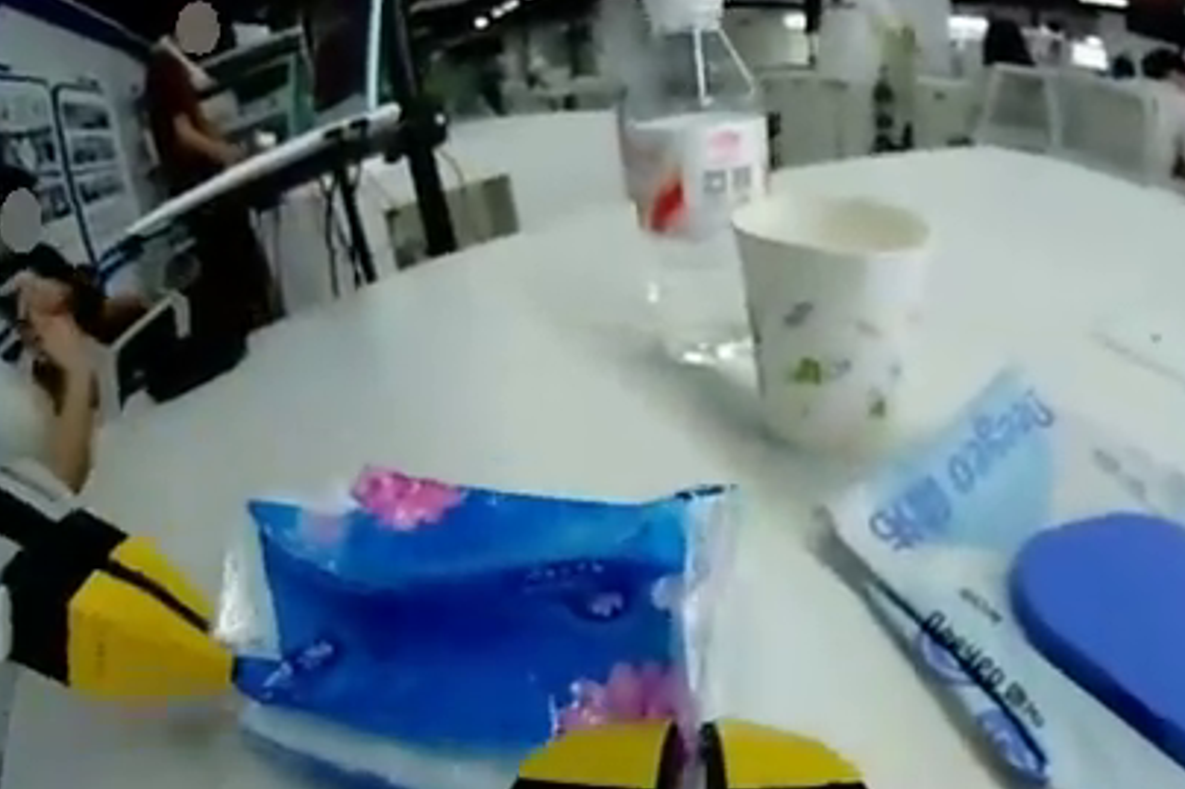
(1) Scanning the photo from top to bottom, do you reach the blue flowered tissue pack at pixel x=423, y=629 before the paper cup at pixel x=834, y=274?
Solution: no
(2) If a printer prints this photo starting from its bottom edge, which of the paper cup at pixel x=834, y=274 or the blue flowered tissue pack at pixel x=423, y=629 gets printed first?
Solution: the blue flowered tissue pack
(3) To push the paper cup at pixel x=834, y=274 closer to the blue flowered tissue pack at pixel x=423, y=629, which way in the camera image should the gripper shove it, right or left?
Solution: left
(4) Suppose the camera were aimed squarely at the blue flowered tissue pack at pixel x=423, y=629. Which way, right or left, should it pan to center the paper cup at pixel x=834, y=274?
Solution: right
